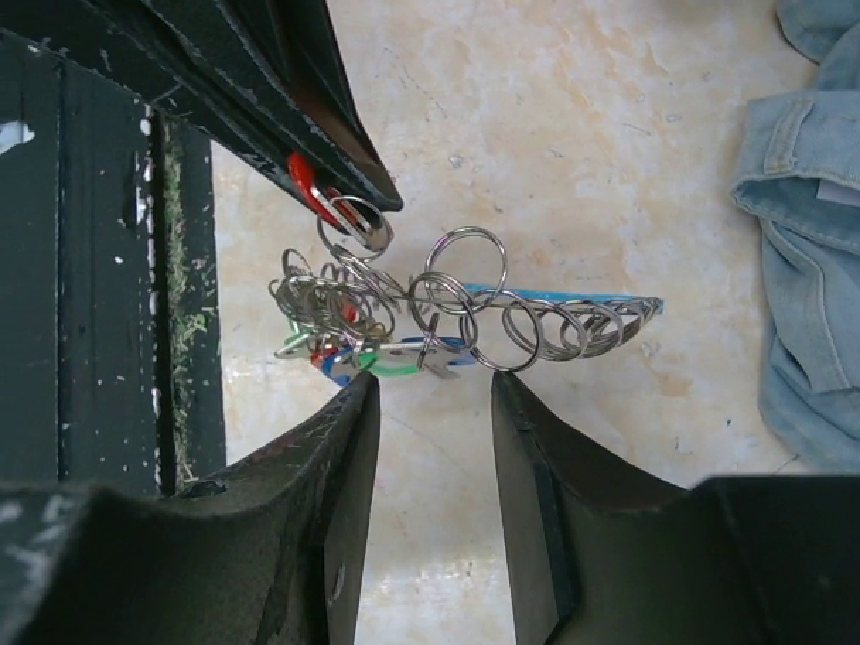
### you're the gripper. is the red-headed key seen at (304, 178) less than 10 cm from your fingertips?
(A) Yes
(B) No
A

